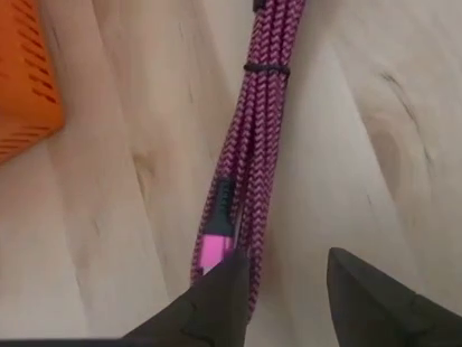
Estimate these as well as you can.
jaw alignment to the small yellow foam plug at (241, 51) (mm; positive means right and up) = No small yellow foam plug in this image
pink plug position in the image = (217, 246)
